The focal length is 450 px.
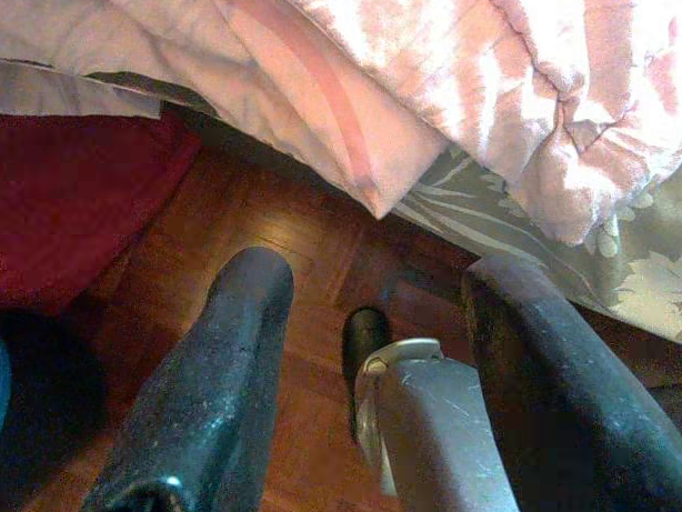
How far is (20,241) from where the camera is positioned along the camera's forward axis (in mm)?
455

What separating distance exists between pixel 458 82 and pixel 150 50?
164mm

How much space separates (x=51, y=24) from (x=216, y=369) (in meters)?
0.259

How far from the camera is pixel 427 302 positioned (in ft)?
2.087

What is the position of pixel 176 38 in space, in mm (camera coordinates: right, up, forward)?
(-83, 109, 226)

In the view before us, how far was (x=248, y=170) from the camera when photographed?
0.627 meters

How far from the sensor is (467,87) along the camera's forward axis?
0.639ft

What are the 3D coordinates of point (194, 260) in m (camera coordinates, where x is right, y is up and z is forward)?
(-0.206, -0.007, 0.638)

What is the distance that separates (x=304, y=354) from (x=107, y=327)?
28.7 centimetres

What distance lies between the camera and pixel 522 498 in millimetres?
74

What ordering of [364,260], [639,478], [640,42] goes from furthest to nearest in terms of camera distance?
1. [364,260]
2. [640,42]
3. [639,478]

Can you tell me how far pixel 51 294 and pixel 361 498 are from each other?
489 mm

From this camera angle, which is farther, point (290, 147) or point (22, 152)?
point (22, 152)

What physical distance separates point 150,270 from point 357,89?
522 mm

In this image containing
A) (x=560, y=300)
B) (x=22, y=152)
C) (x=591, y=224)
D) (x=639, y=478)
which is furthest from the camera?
(x=22, y=152)

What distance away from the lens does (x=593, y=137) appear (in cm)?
20.6

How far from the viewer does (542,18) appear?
18.0 centimetres

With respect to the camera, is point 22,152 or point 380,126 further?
point 22,152

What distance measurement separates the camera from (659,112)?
0.200 metres

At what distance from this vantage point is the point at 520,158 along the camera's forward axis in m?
0.214

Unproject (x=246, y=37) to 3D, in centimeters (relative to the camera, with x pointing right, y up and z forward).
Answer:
(-4.5, 10.3, 21.2)

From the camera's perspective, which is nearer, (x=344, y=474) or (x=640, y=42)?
(x=640, y=42)

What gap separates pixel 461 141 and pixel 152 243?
53.7 cm
